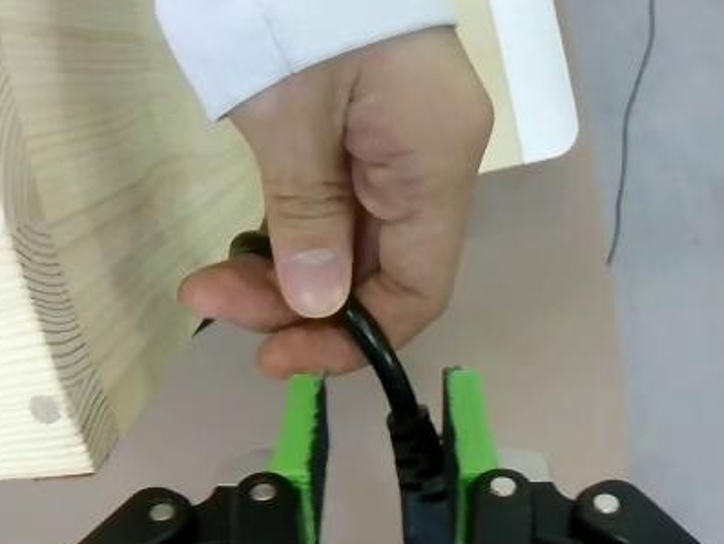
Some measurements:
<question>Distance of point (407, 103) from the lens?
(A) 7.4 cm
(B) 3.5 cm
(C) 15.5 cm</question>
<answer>(C)</answer>
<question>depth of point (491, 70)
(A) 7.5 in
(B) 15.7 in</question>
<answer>(B)</answer>
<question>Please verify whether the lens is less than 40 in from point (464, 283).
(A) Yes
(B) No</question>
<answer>(A)</answer>
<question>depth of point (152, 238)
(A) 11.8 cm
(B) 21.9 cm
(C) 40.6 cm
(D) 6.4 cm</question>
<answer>(B)</answer>
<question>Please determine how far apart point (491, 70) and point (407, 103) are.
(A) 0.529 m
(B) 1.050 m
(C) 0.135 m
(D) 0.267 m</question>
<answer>(D)</answer>
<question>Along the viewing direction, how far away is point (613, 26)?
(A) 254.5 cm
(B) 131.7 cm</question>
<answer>(B)</answer>
